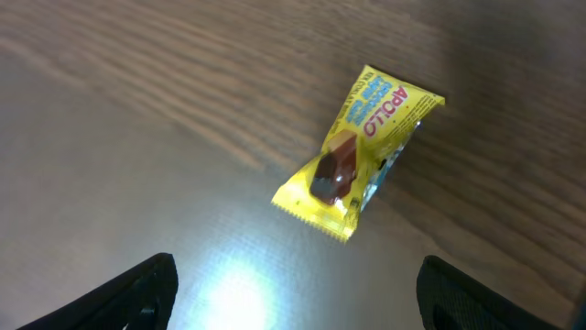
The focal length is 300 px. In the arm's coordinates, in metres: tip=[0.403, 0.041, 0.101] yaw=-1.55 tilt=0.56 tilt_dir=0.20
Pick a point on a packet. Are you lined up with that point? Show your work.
Packet: at (324, 195)
Where the gripper would land: (312, 228)
Gap right in the picture ≈ 0.009 m
Gap up in the picture ≈ 0.024 m
Picture right, in the arm's axes = (cos(yaw), sin(yaw)) = (cos(-1.55), sin(-1.55)) = (0.021, -1.000)
Picture up, in the arm's axes = (-sin(yaw), cos(yaw)) = (1.000, 0.021)
Move = gap right × picture right + gap up × picture up = 0.009 × (0.021, -1.000) + 0.024 × (1.000, 0.021) = (0.024, -0.008) m
New position = tip + move = (0.403, 0.041) + (0.024, -0.008) = (0.427, 0.033) m
Length of the move = √(0.024² + (-0.008)²) = 0.025 m
Lined up (within 0.02 m)? 0.025 ≥ 0.02, so no
